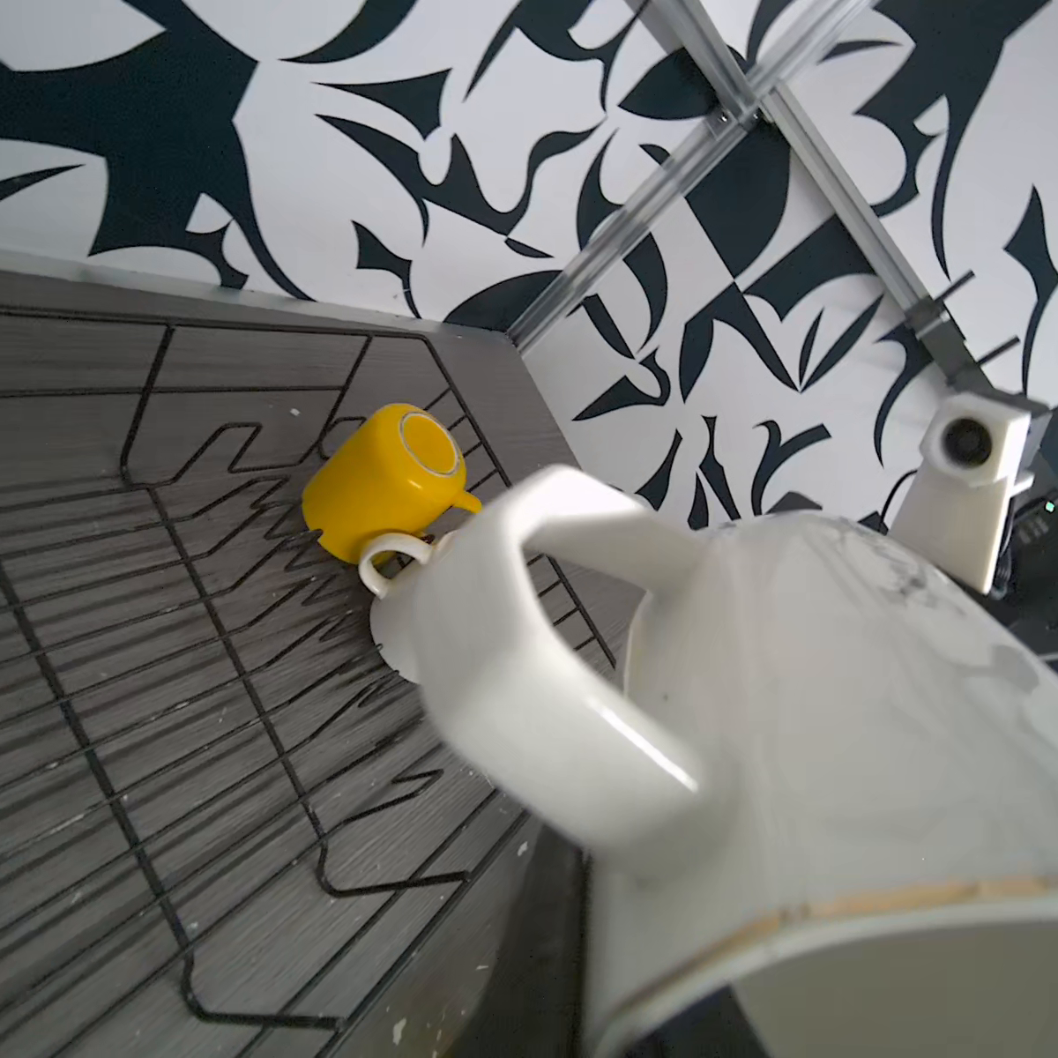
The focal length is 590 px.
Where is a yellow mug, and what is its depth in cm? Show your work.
Pixel: (395, 475)
Edge pixels: (301, 512), (457, 449)
Size in the image = √((457 - 301)² + (512 - 449)²) = 168 px
Physical size ≈ 12.0 cm
Distance = focal length × physical size / size in the image = 590 × 12.0 / 168 = 42.1 cm
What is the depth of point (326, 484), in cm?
41.9
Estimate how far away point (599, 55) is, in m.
0.570
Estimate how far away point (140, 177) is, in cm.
43.0
